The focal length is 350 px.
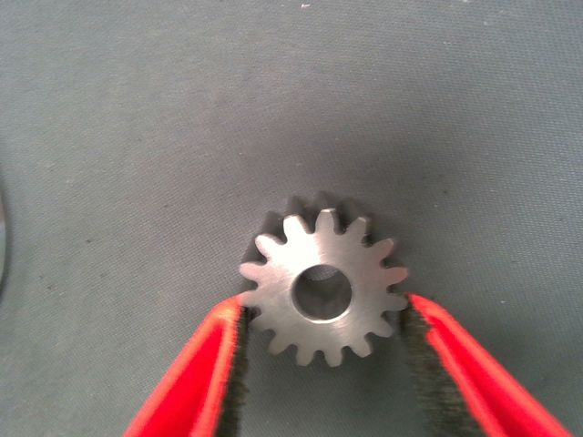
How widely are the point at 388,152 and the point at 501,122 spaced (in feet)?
0.11

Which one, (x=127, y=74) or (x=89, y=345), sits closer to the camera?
(x=127, y=74)

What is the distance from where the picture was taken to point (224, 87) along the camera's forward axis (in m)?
0.10

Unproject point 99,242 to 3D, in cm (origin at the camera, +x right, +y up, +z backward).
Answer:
(-6.2, -0.6, -11.2)

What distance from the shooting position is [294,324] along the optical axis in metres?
0.09

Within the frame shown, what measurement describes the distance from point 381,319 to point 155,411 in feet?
0.18

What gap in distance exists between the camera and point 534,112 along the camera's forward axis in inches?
3.90

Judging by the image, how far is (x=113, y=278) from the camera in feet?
0.38

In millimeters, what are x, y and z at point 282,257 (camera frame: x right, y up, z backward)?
(-3, -8, -84)

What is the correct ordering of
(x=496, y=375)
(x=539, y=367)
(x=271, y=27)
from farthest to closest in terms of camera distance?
(x=539, y=367), (x=271, y=27), (x=496, y=375)

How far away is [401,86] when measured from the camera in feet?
0.32

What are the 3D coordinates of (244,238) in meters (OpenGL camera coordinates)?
(-0.015, -0.004, -0.110)

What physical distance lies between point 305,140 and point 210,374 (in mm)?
67

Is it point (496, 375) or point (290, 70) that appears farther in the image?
point (290, 70)

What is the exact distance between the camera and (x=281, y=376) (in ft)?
0.40

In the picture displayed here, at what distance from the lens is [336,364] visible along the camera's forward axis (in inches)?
3.58

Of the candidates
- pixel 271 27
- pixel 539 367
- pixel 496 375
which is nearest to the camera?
pixel 496 375

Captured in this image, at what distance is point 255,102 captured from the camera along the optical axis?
3.97 inches

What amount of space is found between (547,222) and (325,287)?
7.1cm

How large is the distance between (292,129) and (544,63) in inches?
2.84

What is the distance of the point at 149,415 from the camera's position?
6.0 centimetres
